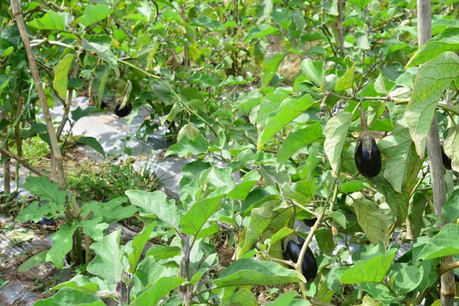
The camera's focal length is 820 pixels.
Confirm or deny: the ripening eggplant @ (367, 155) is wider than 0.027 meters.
yes

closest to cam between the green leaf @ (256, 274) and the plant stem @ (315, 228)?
the green leaf

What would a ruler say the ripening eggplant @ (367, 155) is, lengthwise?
0.10 meters

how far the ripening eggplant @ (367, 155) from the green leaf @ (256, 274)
0.38 meters

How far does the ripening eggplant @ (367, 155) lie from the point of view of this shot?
1.75 meters

